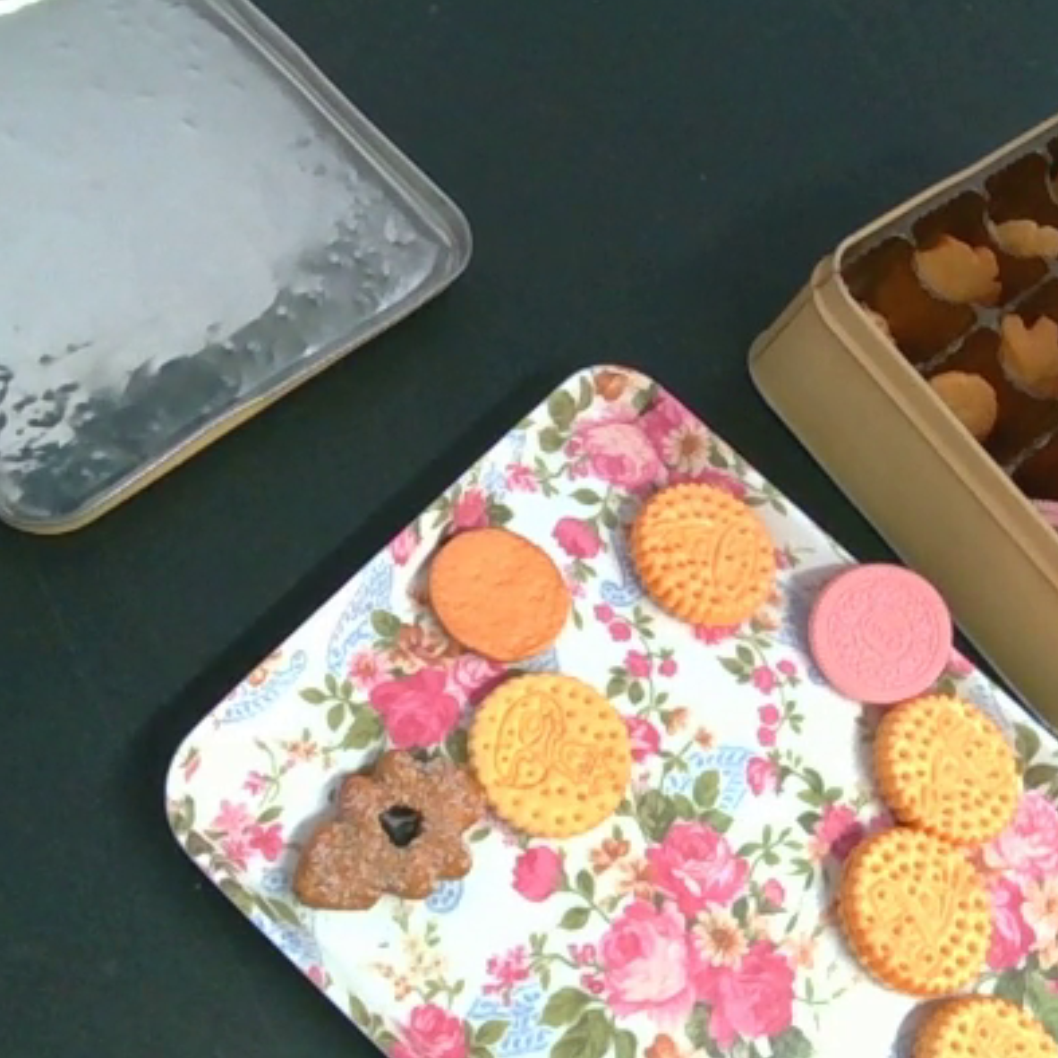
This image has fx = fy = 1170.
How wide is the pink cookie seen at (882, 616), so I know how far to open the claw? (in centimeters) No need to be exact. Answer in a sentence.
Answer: The physical width of the pink cookie seen at (882, 616) comes out to 5 centimeters.
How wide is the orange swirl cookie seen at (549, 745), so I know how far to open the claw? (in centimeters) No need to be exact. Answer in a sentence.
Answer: The physical width of the orange swirl cookie seen at (549, 745) comes out to 5 centimeters.
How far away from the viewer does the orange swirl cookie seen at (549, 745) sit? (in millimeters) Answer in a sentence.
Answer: Seen from the camera, the orange swirl cookie seen at (549, 745) lies at a depth of 332 millimeters.
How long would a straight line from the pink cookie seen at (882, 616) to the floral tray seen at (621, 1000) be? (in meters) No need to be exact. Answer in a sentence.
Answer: A string stretched from the pink cookie seen at (882, 616) to the floral tray seen at (621, 1000) would measure 0.15 meters.
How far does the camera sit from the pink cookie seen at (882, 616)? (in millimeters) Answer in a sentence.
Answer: The distance from the camera to the pink cookie seen at (882, 616) is 374 millimeters.
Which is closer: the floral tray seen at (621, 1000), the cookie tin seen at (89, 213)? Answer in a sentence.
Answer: From the camera's viewpoint, the closer of the floral tray seen at (621, 1000) and the cookie tin seen at (89, 213) is the floral tray.
